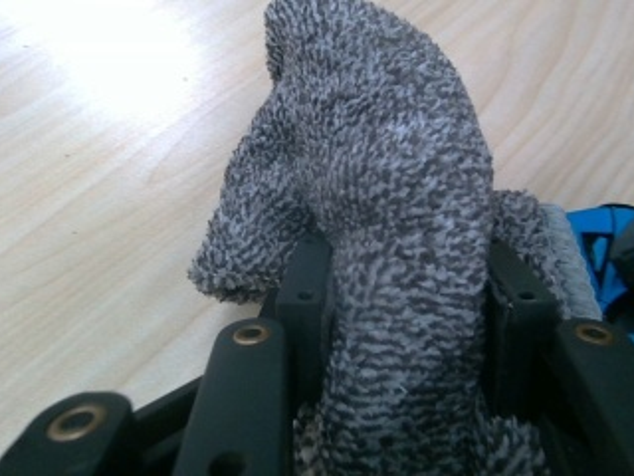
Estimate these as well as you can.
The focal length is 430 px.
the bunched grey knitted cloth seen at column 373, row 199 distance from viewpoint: 6.9 cm
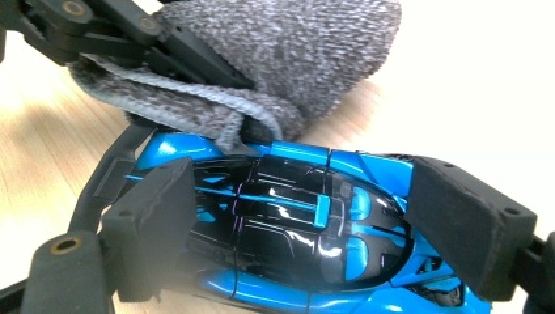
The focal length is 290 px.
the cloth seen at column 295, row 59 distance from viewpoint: 10.9 cm
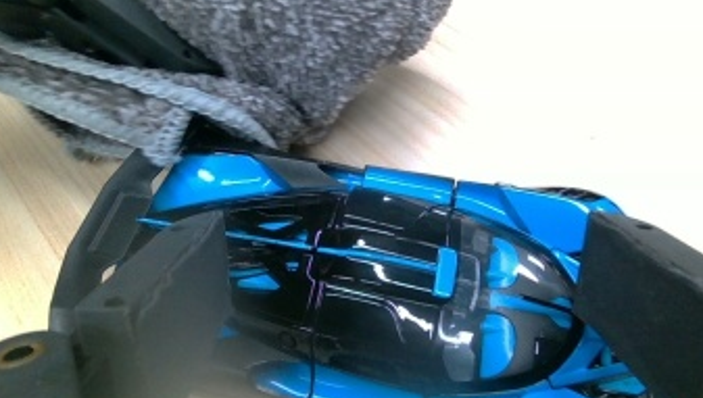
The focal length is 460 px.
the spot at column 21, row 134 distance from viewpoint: 18.1 cm
